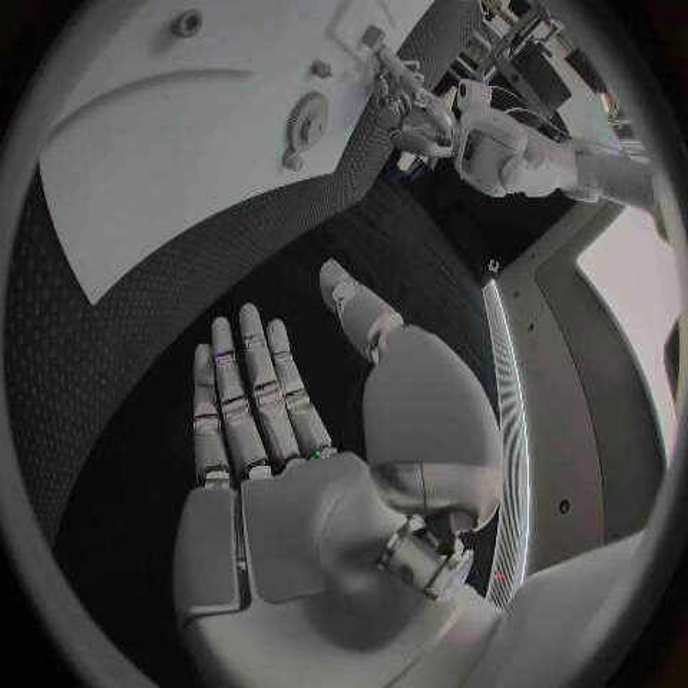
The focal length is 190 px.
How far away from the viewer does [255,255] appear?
0.287m

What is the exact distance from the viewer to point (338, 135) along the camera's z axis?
0.236 meters

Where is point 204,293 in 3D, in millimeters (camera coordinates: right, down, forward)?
(-179, -54, 219)

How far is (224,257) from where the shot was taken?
21.8cm

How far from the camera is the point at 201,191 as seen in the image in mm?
121

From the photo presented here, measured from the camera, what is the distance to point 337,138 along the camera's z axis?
0.240 m

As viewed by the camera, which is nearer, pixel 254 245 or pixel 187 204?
pixel 187 204

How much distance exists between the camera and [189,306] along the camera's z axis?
0.671 feet

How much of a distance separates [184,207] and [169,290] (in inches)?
3.22

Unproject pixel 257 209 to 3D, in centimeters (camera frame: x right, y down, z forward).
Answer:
(-10.7, -14.0, 21.9)

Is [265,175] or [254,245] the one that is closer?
[265,175]

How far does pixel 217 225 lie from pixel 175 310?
0.095 metres

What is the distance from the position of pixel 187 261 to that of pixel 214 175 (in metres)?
0.081

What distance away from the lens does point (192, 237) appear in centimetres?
15.0

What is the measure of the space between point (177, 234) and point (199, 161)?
55mm

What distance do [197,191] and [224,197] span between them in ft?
0.116

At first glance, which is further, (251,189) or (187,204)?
(251,189)

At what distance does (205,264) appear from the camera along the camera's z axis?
0.192 meters

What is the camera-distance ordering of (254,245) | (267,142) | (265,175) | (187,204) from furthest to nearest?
1. (254,245)
2. (265,175)
3. (267,142)
4. (187,204)

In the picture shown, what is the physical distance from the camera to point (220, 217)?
169 mm

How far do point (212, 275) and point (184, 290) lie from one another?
0.149ft

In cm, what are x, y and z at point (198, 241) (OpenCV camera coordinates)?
(-14.7, -8.5, 16.1)

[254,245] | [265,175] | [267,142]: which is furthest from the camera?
[254,245]
